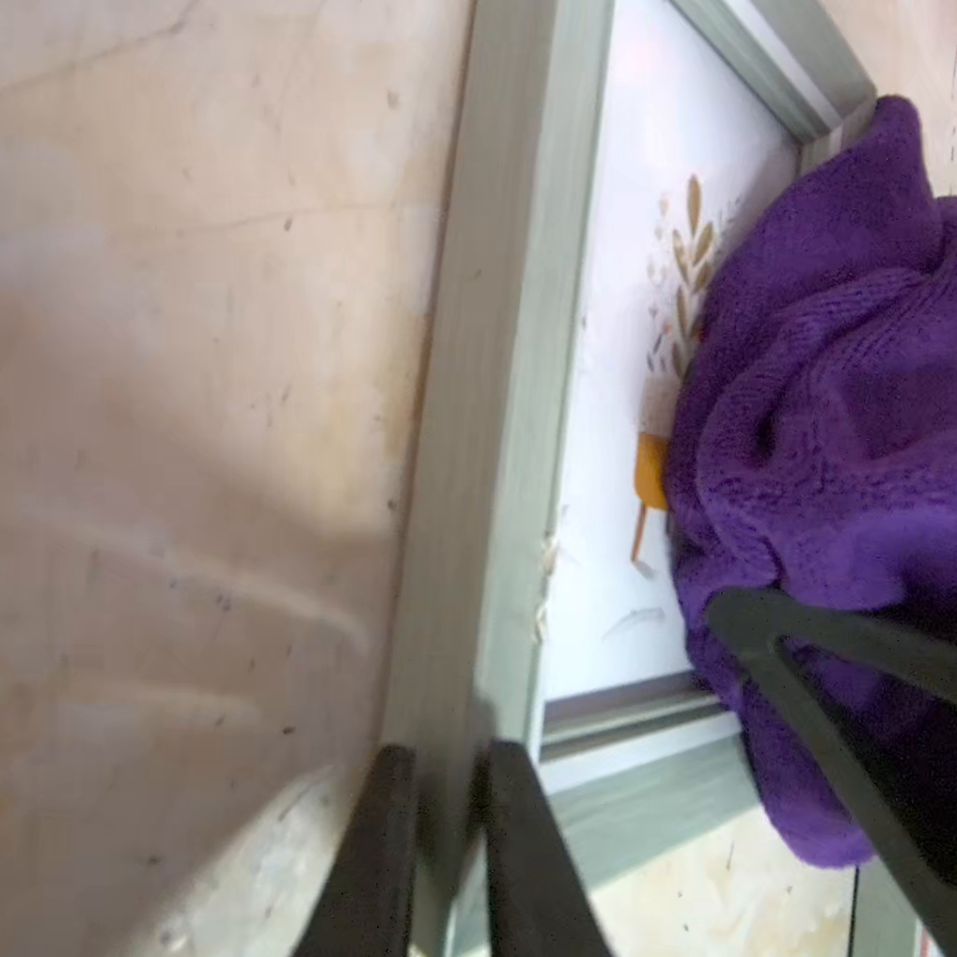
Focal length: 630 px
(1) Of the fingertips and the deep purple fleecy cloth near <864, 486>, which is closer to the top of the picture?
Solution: The deep purple fleecy cloth near <864, 486>
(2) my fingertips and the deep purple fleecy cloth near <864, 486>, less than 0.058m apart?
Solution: No
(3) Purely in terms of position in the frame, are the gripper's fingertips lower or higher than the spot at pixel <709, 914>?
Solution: Higher
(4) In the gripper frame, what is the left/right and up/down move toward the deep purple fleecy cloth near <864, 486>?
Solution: Right by 0.079m and up by 0.025m
